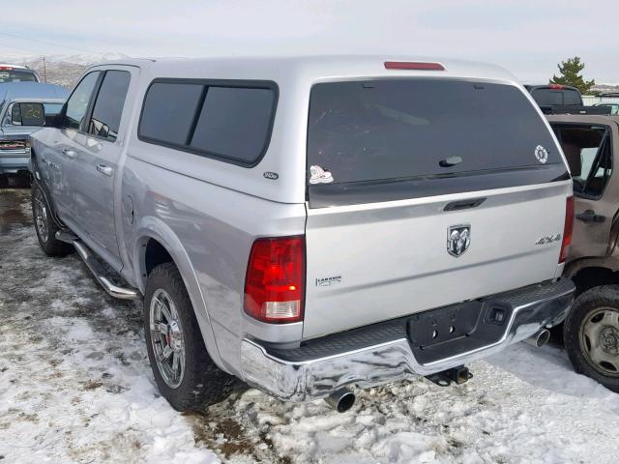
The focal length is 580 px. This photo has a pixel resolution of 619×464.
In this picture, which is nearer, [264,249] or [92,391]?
[264,249]

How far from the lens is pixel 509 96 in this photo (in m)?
3.22

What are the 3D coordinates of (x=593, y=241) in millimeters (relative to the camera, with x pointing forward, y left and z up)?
(3676, -1785, -58)

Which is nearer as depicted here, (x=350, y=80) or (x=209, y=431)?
(x=350, y=80)

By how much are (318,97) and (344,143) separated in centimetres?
23

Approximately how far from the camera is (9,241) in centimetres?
702

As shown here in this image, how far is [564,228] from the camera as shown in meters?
3.22

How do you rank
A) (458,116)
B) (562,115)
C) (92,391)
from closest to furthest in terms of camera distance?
1. (458,116)
2. (92,391)
3. (562,115)

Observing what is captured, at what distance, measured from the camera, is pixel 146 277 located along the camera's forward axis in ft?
11.9

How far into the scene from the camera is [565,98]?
36.8ft

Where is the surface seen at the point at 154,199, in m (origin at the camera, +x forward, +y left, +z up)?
(3.27, 0.87, 0.18)

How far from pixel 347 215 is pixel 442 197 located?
20.0 inches

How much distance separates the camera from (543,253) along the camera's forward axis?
3164mm

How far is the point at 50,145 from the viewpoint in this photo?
5.42 meters

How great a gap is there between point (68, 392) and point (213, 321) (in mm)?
1357

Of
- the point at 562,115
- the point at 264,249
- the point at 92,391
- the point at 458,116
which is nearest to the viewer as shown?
the point at 264,249

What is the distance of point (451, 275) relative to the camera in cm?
280

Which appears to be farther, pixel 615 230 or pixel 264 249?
pixel 615 230

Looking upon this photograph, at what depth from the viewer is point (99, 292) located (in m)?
5.24

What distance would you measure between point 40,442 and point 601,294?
10.8ft

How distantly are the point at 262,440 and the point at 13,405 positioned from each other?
1496 millimetres

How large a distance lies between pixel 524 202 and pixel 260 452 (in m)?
1.86

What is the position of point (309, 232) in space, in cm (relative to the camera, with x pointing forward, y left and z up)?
(234, 0, 0)
